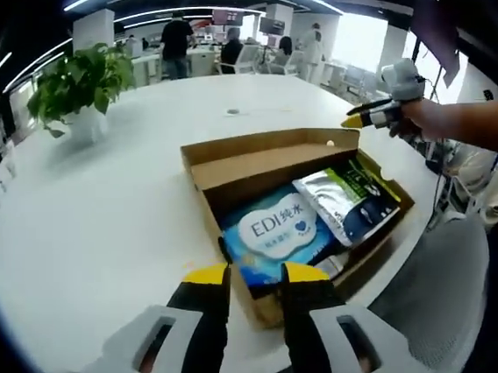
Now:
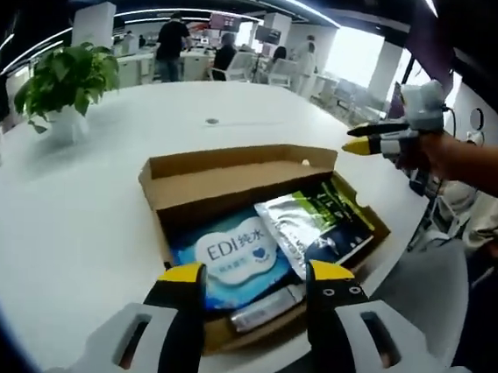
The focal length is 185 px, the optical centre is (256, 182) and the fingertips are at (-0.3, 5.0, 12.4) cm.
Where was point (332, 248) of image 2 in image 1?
[366, 217]
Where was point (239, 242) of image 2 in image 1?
[281, 218]
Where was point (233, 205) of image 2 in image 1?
[272, 183]
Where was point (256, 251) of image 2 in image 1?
[298, 225]
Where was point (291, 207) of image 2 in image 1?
[325, 182]
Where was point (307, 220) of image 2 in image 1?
[340, 193]
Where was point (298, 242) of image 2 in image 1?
[335, 213]
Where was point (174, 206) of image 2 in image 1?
[219, 185]
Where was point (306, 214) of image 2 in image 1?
[339, 187]
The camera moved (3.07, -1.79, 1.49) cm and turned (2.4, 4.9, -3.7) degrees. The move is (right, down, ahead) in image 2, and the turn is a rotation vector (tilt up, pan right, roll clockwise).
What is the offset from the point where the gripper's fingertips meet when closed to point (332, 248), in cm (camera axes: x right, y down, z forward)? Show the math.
Match in image 1: (366, 217)
Lens distortion: noticeable, but triangulation still works here
Without the rotation = (366, 217) rotated by (-2.4, -4.9, 3.7) degrees = (344, 230)
Disparity in y = 230 - 248 = -18 px
Pixels from centre = 230 - 182 = 48 px
Depth = (focal length * move down - pixels from centre * move ahead) / disparity = (185 * (-1.79) - 48 * 1.49) / (-18) = (-331.15 - 71.52) / (-18) = -402.67 / (-18) = 22.4 cm
Right of the camera ~ 10.2 cm
Down from the camera ~ 8.8 cm
From the fingertips = (right, down, depth) - fingertips = (10.2, 8.8, 22.4) - (-0.3, 5.0, 12.4) = (10.5, 3.8, 10.0) cm
Is that point where the fingertips would close? no
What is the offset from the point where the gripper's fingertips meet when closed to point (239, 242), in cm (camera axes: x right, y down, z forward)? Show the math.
Match in image 1: (281, 218)
Lens distortion: small
Without the rotation = (281, 218) rotated by (-2.4, -4.9, 3.7) degrees = (263, 227)
Disparity in x = 263 - 239 = 24 px
Pixels from centre = 263 - 256 = 7 px
Depth = (focal length * move right - pixels from centre * move ahead) / disparity = (185 * 3.07 - 7 * 1.49) / 24 = (567.95 - 10.43) / 24 = 557.52 / 24 = 23.2 cm
Right of the camera ~ -2.2 cm
Down from the camera ~ 7.9 cm
From the fingertips = (right, down, depth) - fingertips = (-2.2, 7.9, 23.2) - (-0.3, 5.0, 12.4) = (-1.9, 2.9, 10.8) cm
Is that point where the fingertips would close? no
